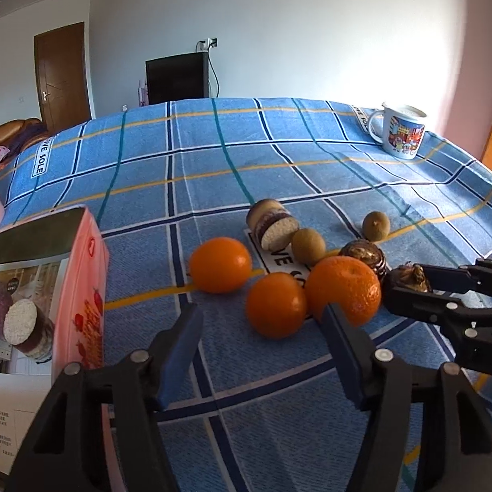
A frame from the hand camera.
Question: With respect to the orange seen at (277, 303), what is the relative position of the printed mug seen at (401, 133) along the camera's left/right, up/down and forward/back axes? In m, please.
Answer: Right: 0.247 m, then up: 0.235 m, then forward: 0.239 m

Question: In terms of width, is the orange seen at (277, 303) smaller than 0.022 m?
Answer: No

